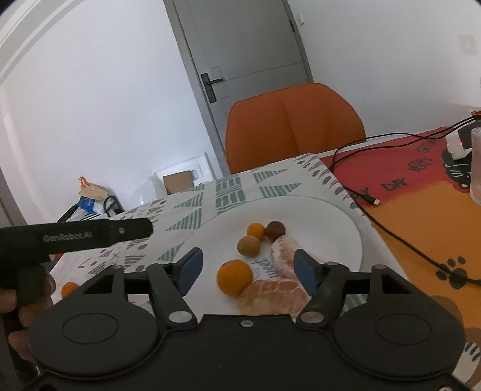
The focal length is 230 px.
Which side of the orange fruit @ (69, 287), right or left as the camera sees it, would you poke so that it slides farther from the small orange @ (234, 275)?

right

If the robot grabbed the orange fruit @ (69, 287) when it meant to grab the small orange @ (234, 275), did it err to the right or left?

left

